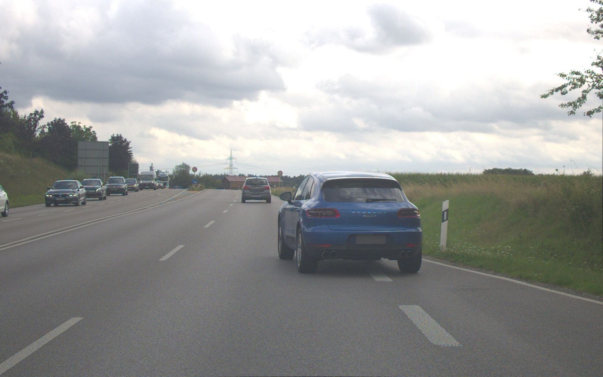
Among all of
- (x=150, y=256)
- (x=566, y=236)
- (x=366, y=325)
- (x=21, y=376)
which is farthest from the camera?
(x=566, y=236)

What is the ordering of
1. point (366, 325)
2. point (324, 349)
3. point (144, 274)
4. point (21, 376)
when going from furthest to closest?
1. point (144, 274)
2. point (366, 325)
3. point (324, 349)
4. point (21, 376)

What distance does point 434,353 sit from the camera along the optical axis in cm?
921

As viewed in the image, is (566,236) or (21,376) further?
(566,236)

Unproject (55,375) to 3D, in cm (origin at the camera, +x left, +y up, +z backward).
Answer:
(187, -145, -824)

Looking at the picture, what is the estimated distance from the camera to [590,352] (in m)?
9.39

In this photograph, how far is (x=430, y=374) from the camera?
8.31 m

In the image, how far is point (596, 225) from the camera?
73.8ft

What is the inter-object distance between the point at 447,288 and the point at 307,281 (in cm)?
204

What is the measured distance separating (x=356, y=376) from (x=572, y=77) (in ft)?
55.0

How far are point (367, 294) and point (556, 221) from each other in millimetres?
11956

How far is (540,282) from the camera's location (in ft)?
52.4

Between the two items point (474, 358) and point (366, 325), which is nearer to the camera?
point (474, 358)

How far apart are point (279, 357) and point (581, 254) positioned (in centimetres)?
1368

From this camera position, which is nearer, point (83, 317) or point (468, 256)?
point (83, 317)

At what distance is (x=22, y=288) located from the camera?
1467 cm

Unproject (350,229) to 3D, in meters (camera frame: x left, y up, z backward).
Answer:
(-0.73, -0.63, -15.49)

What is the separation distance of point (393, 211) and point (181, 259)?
504 centimetres

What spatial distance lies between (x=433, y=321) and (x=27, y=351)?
4241 millimetres

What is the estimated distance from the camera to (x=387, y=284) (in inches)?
600

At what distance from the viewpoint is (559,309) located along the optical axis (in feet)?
41.1

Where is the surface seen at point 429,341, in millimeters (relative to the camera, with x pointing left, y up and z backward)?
(-1205, -1437, -9950)

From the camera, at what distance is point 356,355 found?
30.2 feet
